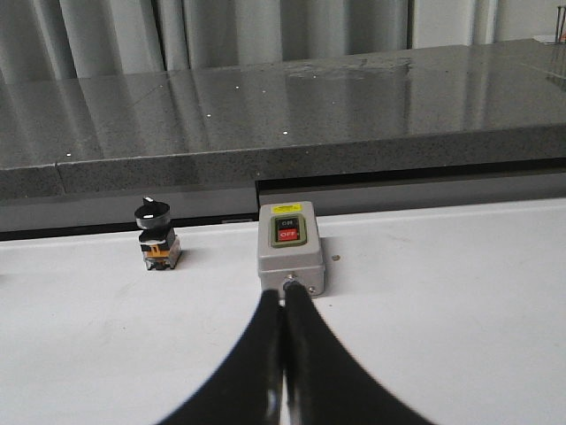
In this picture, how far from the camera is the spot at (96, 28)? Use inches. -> 41.9
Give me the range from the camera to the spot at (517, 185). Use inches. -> 20.6
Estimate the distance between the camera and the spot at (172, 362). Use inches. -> 13.6
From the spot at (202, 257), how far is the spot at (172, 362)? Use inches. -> 5.8
